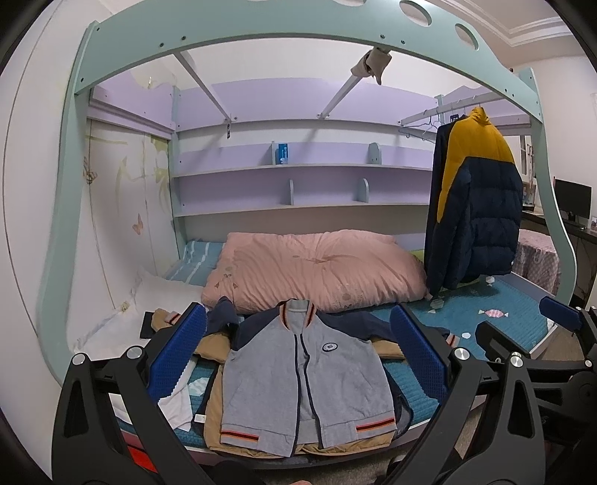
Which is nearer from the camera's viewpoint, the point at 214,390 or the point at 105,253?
the point at 214,390

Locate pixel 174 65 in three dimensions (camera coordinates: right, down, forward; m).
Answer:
(-0.812, -1.143, 0.998)

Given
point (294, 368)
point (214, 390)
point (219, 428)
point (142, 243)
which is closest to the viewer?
point (219, 428)

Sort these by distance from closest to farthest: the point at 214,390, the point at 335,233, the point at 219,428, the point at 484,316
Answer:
1. the point at 219,428
2. the point at 214,390
3. the point at 484,316
4. the point at 335,233

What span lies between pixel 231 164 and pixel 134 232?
70.4 cm

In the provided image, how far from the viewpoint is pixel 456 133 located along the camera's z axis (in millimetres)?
659

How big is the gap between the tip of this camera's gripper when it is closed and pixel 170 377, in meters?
0.082

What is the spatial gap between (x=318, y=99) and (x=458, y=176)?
3.189ft

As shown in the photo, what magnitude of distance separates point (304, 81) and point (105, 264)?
4.678 feet

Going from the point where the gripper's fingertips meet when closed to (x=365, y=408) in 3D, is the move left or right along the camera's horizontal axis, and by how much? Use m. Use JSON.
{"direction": "right", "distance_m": 0.163}

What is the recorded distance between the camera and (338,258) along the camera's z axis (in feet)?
3.168

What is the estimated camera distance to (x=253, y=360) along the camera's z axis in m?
0.618

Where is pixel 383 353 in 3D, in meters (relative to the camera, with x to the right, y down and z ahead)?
(0.261, 0.345, 0.608)

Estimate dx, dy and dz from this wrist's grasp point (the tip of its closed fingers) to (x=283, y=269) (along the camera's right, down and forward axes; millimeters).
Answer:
(-59, 84, 784)

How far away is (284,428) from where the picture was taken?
39.5 cm

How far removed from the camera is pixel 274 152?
4.128ft

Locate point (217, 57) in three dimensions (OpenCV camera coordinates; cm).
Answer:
(-53.1, -119.5, 107.6)

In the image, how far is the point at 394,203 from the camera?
1.338m

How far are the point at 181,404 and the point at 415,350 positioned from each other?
0.648 m

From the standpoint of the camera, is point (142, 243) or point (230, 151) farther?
point (230, 151)

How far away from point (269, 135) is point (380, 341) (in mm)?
1238

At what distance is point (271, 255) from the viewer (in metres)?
0.984

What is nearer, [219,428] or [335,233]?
[219,428]

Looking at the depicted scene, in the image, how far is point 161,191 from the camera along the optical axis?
1.102 metres

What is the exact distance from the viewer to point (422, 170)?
1374 millimetres

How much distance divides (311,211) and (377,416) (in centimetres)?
115.2

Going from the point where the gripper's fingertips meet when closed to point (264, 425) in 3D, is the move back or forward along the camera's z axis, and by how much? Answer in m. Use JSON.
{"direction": "forward", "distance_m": 0.270}
